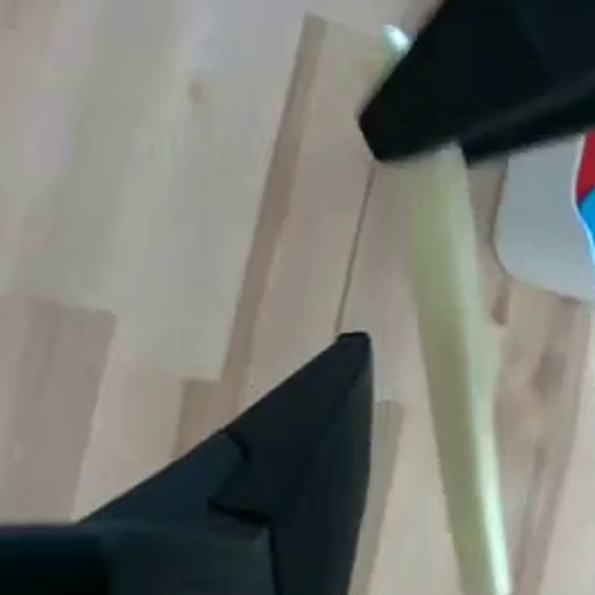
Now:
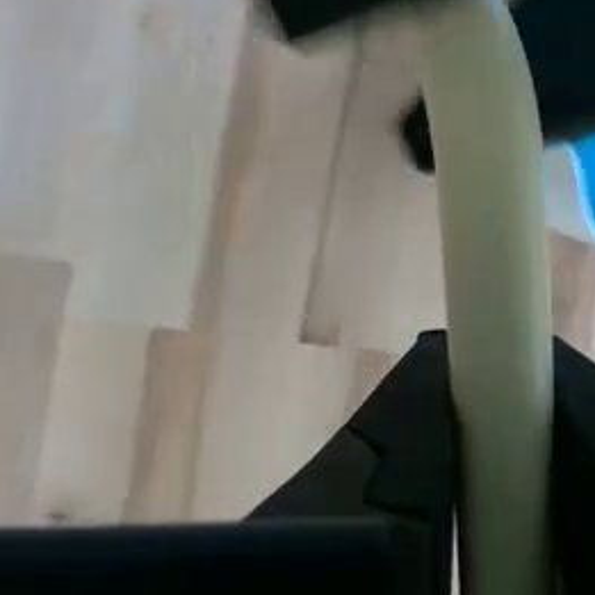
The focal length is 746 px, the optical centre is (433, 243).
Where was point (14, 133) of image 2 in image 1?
[73, 190]
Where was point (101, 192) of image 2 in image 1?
[148, 247]
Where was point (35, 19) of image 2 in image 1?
[100, 87]
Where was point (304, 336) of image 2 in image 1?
hidden
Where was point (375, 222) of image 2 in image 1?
[391, 281]
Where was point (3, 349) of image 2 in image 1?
[47, 396]
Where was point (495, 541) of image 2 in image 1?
moved
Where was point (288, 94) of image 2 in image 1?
[319, 162]
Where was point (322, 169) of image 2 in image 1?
[347, 232]
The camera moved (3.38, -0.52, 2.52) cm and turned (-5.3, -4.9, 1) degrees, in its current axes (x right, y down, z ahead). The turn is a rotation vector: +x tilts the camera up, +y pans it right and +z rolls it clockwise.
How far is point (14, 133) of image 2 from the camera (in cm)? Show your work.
Match in image 1: (73, 190)
Lens distortion: small
Corrected for the turn = (73, 190) rotated by (5.3, 4.9, -1) degrees = (144, 129)
Disparity in x = 144 - 14 = 130 px
Pixels from centre = 144 - 433 = -289 px
Depth = (focal length × move right - pixels from centre × move ahead) / disparity = (746 × 3.38 - (-289) × 2.52) / 130 = (2521.48 - (-728.28)) / 130 = 3249.76 / 130 = 25.0 cm
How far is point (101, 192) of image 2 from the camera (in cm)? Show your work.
Match in image 1: (148, 247)
Lens distortion: small
Corrected for the turn = (148, 247) rotated by (5.3, 4.9, -1) degrees = (218, 183)
Disparity in x = 218 - 101 = 117 px
Pixels from centre = 218 - 433 = -215 px
Depth = (focal length × move right - pixels from centre × move ahead) / disparity = (746 × 3.38 - (-215) × 2.52) / 117 = (2521.48 - (-541.8)) / 117 = 3063.28 / 117 = 26.2 cm
